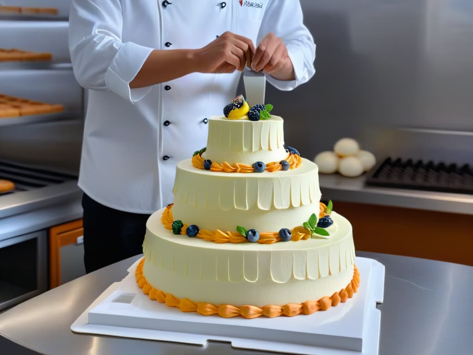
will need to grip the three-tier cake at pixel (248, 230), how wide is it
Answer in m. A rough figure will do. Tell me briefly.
Roughly 0.4 m.
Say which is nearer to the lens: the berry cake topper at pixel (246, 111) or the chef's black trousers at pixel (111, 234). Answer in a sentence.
The berry cake topper is closer to the camera.
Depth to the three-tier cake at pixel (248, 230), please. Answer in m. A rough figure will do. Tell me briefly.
Close to 1.6 m.
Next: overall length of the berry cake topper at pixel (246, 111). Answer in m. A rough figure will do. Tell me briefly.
Best guess, 0.1 m.
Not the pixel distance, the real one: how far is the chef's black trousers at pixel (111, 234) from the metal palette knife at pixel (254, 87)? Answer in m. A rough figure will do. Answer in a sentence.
My estimate is 0.5 m.
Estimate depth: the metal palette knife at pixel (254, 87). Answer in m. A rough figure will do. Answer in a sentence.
The depth is 1.8 m.
